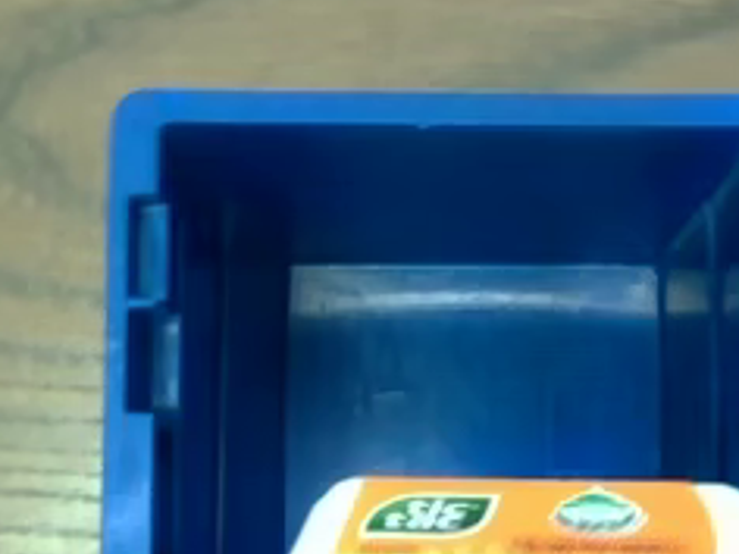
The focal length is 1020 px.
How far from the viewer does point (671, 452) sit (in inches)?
7.88

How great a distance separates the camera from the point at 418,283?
222 mm

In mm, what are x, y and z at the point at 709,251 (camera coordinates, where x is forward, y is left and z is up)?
(174, -60, 5)

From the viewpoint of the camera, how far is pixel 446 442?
0.21 meters

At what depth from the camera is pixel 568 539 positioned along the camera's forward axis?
0.243ft

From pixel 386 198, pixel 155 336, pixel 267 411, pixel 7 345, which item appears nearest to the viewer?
pixel 155 336

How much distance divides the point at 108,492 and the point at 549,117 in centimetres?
8.0

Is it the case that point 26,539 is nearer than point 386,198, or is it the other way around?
point 386,198

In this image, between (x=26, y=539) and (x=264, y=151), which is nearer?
(x=264, y=151)

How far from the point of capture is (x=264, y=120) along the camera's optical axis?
0.490 feet

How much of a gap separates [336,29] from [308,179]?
7.5cm

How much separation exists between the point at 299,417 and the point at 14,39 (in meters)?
0.11

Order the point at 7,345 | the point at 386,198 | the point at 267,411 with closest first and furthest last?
1. the point at 386,198
2. the point at 267,411
3. the point at 7,345

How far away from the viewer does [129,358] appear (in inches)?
5.75

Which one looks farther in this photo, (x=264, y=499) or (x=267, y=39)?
(x=267, y=39)

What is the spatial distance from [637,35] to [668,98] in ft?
0.30

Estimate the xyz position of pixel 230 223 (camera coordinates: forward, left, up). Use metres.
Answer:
(0.184, 0.023, 0.009)

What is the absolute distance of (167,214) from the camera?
0.15 metres

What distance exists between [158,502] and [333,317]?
8.3 cm

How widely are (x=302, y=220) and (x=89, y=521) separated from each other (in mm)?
82

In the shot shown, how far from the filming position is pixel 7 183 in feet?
0.78

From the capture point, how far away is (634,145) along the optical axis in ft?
0.49

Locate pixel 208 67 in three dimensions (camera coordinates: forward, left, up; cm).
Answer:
(23.7, 3.4, 4.6)
